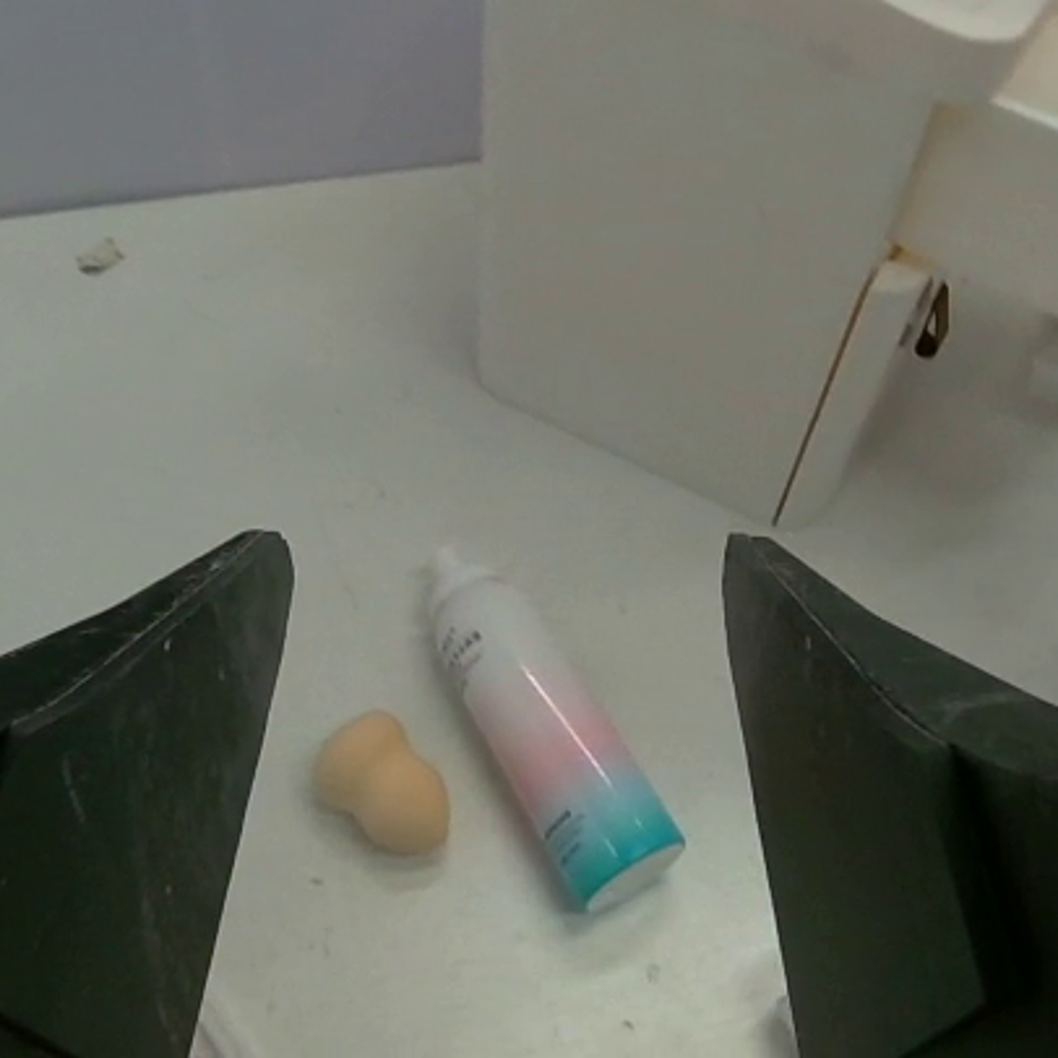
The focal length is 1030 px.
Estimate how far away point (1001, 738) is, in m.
0.075
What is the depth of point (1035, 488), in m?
0.517
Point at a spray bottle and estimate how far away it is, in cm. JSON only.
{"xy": [538, 723], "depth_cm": 37.8}
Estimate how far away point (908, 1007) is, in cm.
7.8
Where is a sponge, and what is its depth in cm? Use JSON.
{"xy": [381, 783], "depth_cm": 37.1}
